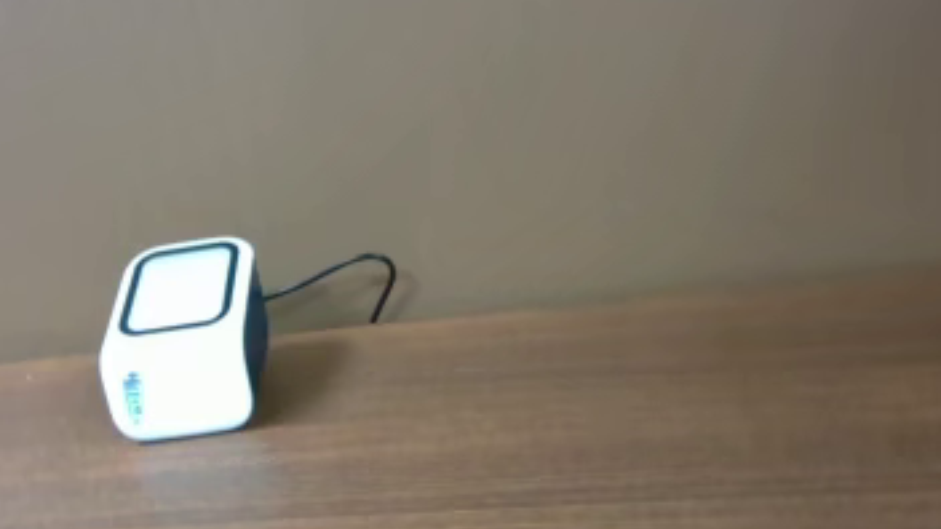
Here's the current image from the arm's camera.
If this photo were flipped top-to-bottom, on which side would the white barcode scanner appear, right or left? left
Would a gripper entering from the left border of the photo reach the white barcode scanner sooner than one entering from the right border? yes
